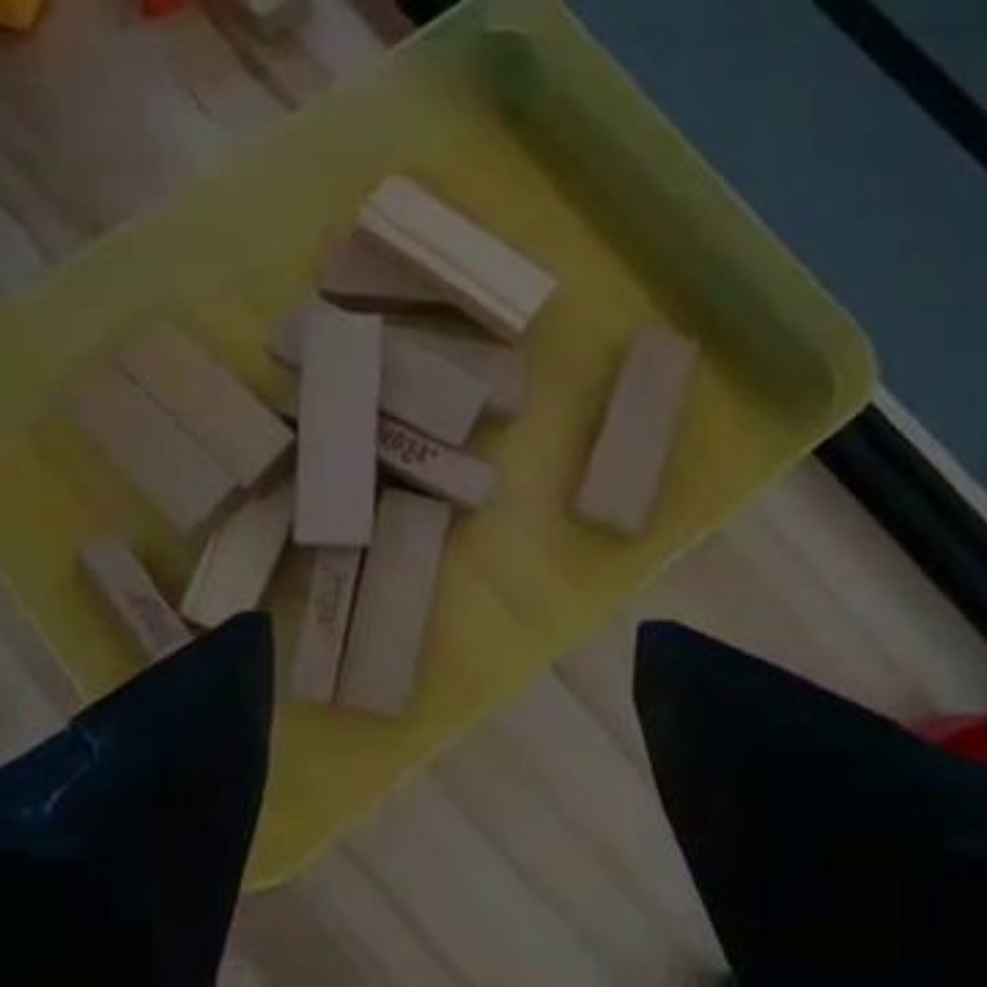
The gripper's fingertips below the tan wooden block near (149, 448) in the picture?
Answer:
yes
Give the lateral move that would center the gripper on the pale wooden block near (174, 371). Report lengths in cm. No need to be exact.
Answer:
left 8 centimetres
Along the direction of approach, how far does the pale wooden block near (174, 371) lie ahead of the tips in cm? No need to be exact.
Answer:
21 centimetres
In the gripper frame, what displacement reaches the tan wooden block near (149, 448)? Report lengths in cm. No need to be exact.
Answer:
left 9 centimetres, down 4 centimetres, forward 19 centimetres
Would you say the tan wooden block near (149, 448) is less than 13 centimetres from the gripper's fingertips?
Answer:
no
